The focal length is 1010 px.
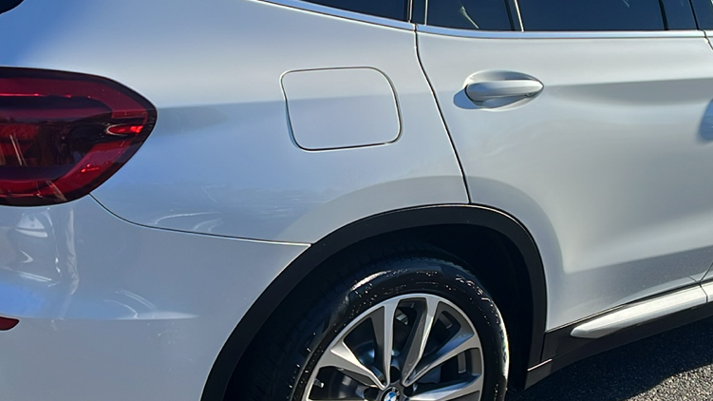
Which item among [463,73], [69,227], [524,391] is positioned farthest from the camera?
[524,391]

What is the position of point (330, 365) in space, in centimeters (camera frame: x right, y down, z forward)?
(-6, 39, 244)

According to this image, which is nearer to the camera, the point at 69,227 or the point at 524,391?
the point at 69,227

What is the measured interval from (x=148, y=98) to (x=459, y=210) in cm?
82

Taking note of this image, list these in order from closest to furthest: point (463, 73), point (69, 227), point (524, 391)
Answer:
point (69, 227) < point (463, 73) < point (524, 391)

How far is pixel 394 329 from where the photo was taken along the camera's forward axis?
2.58 meters

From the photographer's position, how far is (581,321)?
2.94 metres

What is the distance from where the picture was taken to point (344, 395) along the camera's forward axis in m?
2.54

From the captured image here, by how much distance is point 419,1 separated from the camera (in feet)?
8.36

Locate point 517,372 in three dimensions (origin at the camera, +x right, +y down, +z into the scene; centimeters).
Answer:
(48, 51, 293)

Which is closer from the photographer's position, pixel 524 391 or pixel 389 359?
pixel 389 359

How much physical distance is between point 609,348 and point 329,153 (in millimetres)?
1276

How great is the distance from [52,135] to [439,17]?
1.01 m

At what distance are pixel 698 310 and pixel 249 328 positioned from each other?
1.64m

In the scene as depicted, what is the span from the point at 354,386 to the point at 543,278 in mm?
613

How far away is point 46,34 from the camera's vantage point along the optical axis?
6.99 feet

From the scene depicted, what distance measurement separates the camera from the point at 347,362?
8.09ft

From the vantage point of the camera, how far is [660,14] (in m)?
2.99

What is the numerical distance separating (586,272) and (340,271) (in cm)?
82

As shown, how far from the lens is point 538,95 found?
2.61m

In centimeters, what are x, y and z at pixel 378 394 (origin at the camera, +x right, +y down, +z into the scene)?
(6, 49, 257)

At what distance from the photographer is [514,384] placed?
9.66 ft
